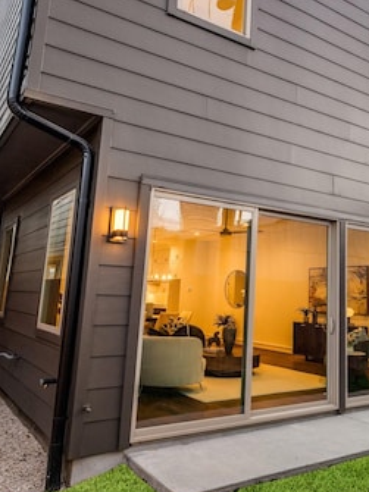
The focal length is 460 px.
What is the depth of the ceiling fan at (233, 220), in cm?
446.1
